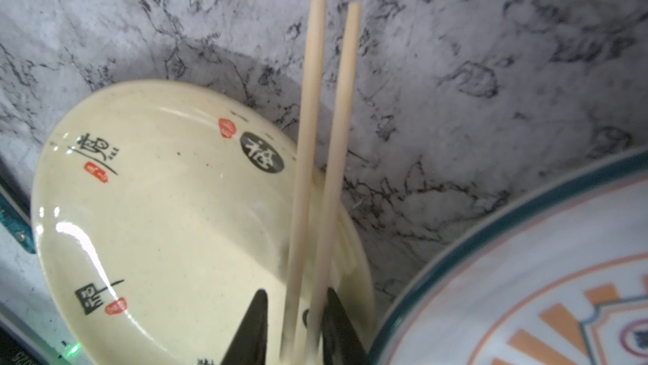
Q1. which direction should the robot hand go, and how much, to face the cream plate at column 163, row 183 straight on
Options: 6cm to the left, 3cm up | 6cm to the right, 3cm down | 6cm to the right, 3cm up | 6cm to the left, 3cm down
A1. 6cm to the left, 3cm up

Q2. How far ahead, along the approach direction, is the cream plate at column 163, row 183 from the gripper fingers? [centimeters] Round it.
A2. 3cm

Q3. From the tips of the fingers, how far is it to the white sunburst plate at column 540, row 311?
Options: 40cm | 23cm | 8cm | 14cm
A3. 8cm

